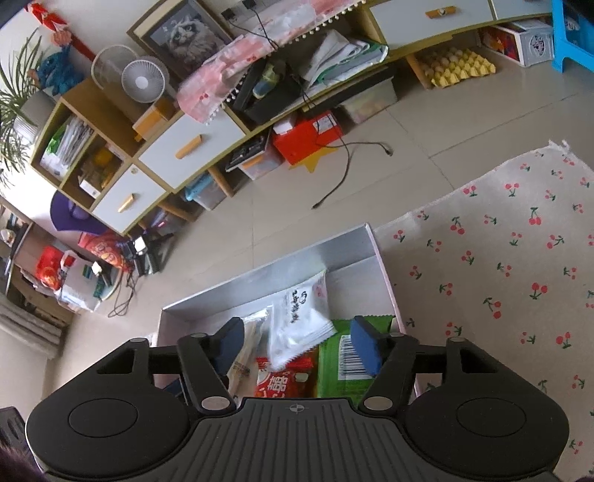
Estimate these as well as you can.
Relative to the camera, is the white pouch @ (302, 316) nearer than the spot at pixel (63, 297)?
Yes

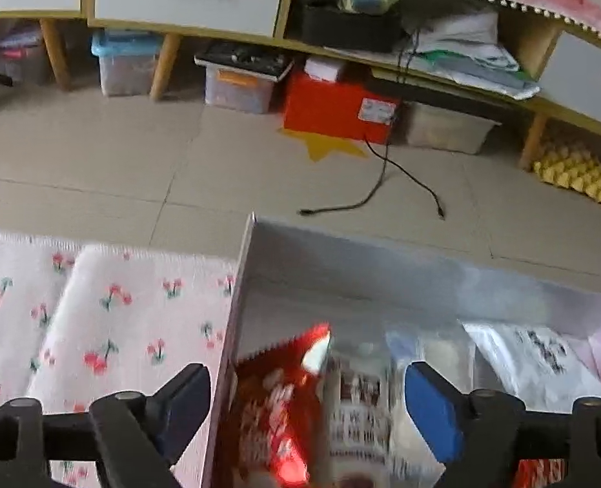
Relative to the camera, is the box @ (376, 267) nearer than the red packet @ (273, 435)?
No

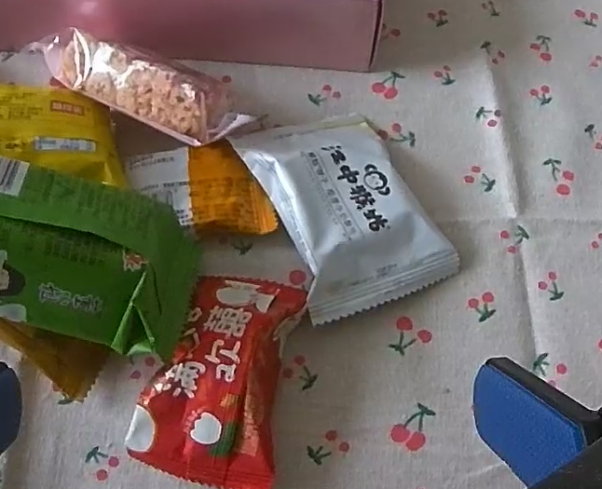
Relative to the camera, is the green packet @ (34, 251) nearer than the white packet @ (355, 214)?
Yes

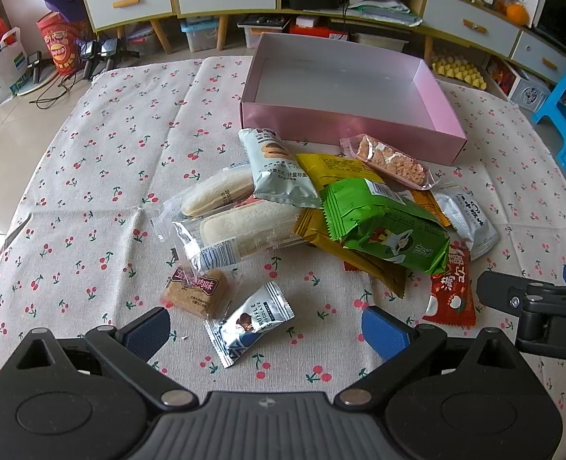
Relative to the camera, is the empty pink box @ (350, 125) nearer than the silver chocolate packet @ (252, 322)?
No

